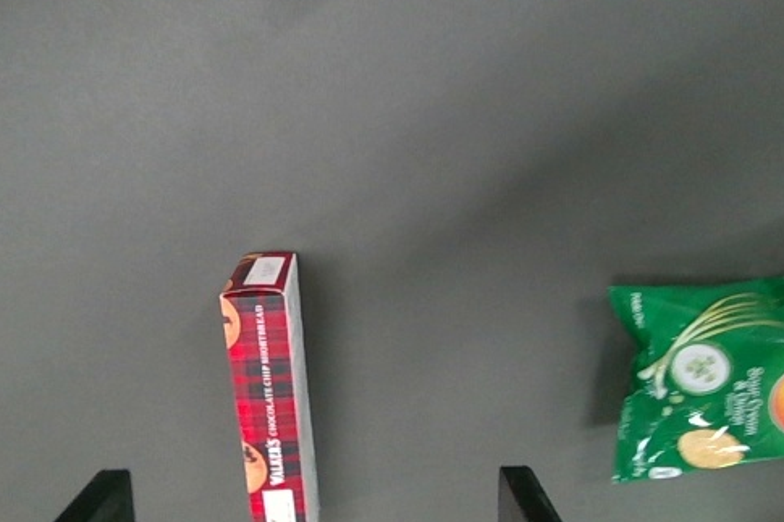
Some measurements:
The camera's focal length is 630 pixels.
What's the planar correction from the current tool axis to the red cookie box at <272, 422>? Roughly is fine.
You'd move 4 centimetres left and 9 centimetres down.
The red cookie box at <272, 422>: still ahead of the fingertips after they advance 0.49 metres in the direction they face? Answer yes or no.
no
